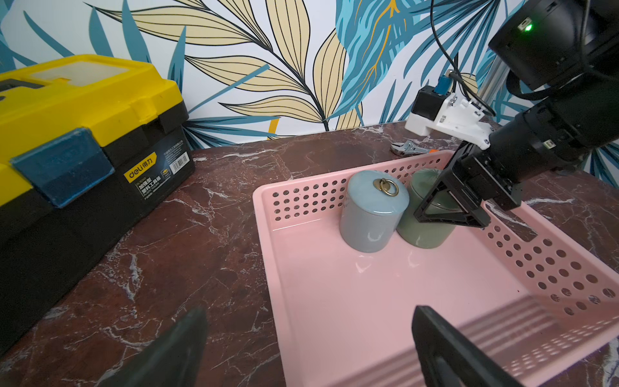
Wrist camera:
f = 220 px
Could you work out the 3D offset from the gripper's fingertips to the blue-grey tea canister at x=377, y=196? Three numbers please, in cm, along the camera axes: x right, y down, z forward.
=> [8.4, -4.5, 17.3]
